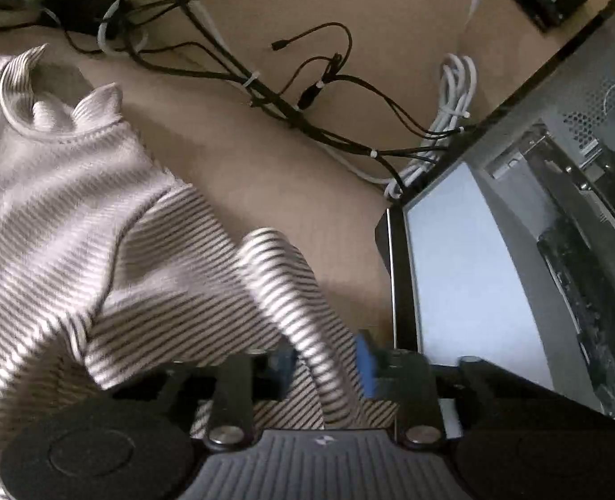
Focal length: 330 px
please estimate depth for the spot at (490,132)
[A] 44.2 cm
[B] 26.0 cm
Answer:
[B] 26.0 cm
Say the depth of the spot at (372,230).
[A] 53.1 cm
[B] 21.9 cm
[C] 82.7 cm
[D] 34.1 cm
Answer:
[D] 34.1 cm
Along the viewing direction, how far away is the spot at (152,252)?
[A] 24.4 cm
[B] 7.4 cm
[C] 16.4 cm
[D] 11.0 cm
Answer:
[C] 16.4 cm
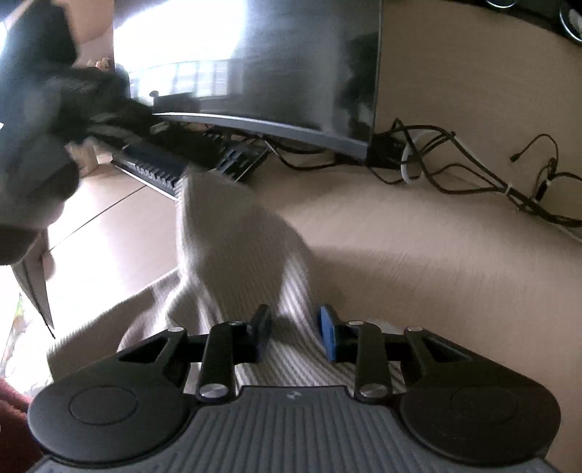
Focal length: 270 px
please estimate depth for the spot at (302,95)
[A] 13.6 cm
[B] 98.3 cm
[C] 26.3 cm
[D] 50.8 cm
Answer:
[C] 26.3 cm
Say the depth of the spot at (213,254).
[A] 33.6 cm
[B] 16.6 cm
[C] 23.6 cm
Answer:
[B] 16.6 cm
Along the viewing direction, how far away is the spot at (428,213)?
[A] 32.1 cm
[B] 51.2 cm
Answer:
[A] 32.1 cm
